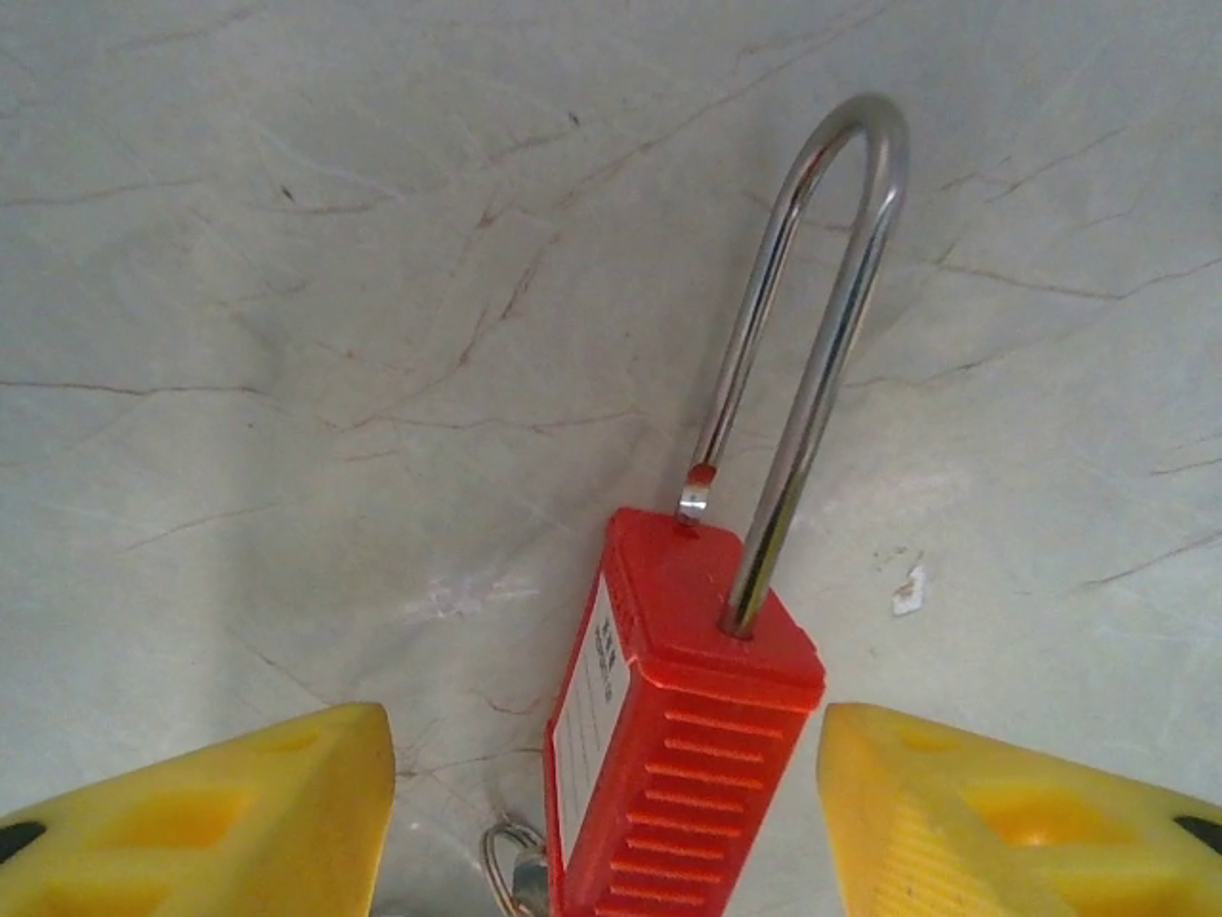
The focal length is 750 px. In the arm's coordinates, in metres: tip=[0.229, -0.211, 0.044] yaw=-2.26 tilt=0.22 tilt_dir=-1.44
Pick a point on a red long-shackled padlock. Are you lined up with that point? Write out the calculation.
Red long-shackled padlock: pixel (678, 765)
Spot straight below the gripper: (606, 744)
Offset right in the picture: about 0.006 m
Offset up in the picture: about 0.005 m (measured in the arm's xy plane; from this camera angle, the point appears below the landing spot)
Picture right, in the arm's axes = (cos(yaw), sin(yaw)) = (cos(-2.26), sin(-2.26)) = (-0.636, -0.772)
Picture up, in the arm's axes = (-sin(yaw), cos(yaw)) = (0.772, -0.636)
Move = offset right * picture right + offset up * picture up = 0.006 * (-0.636, -0.772) + 0.005 * (0.772, -0.636) = (0.000, -0.008) m
Target = tip + move = (0.229, -0.211) + (0.000, -0.008) = (0.229, -0.219) m
Distance to move = sqrt(0.000^2 + (-0.008)^2) = 0.008 m
Lined up (within 0.02 m)? 0.008 < 0.02, so yes
